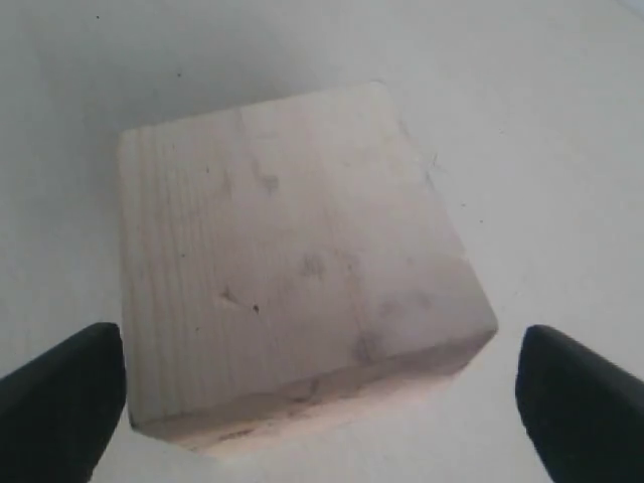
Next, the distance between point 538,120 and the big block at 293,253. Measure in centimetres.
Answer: approx 16.5 cm
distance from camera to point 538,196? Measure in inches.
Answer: It's 8.3 in away.
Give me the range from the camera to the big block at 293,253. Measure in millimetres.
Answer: Around 117 mm.
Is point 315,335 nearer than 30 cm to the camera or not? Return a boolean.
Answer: true
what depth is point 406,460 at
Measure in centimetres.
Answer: 16.2 cm, roughly.
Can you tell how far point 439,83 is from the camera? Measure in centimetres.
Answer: 24.3 cm from the camera.
